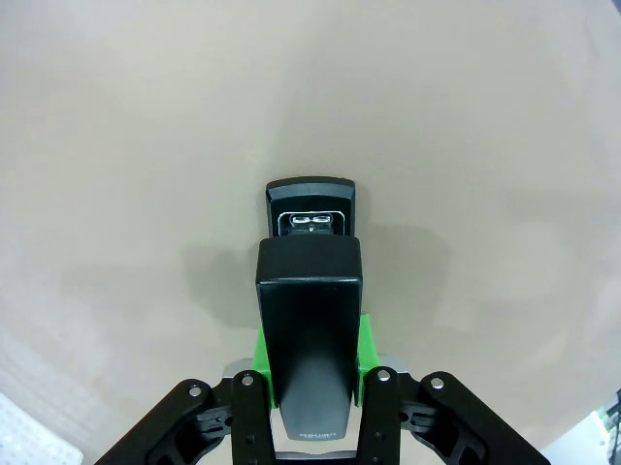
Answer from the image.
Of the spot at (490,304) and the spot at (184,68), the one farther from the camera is the spot at (490,304).
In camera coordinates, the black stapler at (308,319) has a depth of 0.098m.
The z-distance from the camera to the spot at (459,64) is 0.107m.
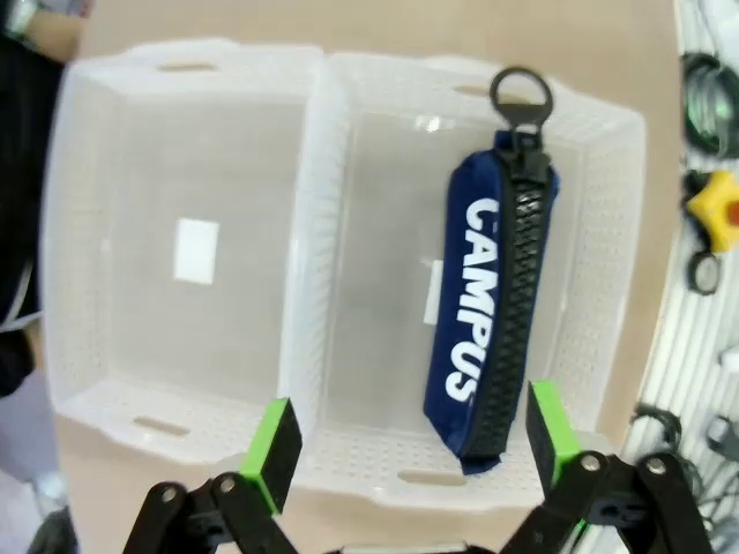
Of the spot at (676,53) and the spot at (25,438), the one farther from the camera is the spot at (25,438).
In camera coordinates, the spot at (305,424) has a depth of 0.296m.
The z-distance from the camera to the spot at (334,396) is 0.334m.
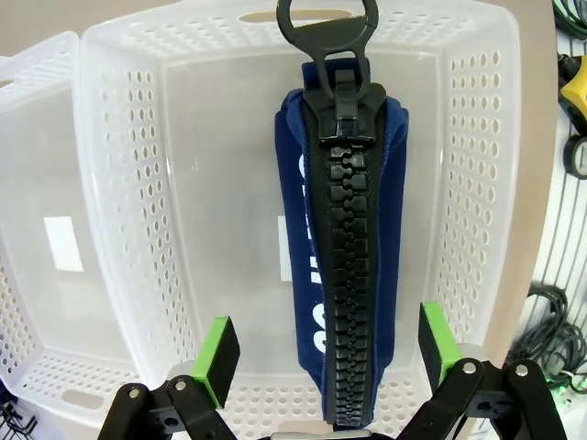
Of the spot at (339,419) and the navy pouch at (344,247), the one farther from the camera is the spot at (339,419).
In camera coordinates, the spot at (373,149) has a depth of 0.121m.
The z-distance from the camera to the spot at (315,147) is 0.124m.
